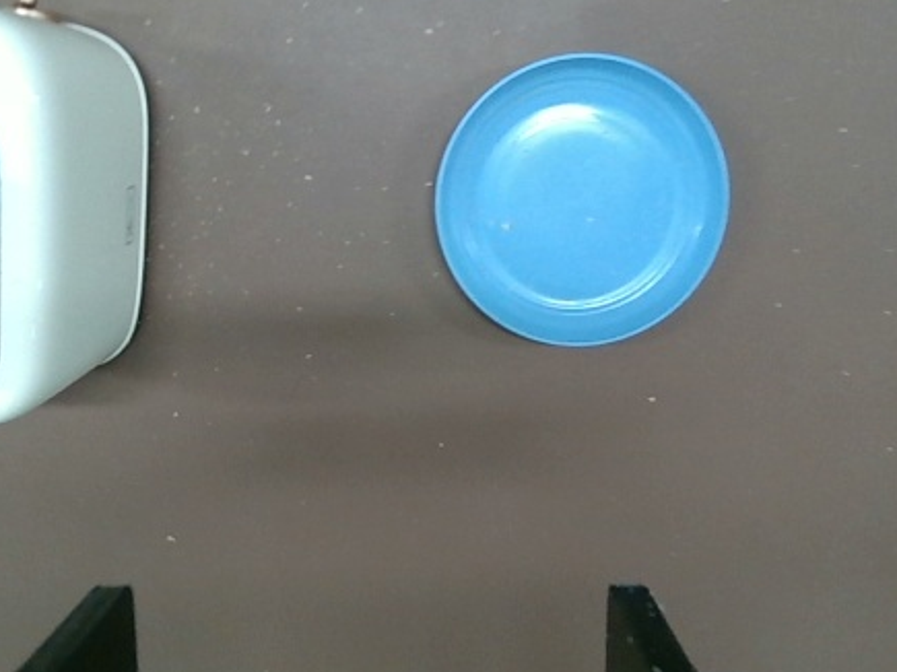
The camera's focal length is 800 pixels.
Holding the gripper in place, does the blue plate at <580, 182> have to shift left to align with it horizontally?
yes

To widen the gap from the blue plate at <580, 182>, which vertical direction should the gripper move in the picture?
down

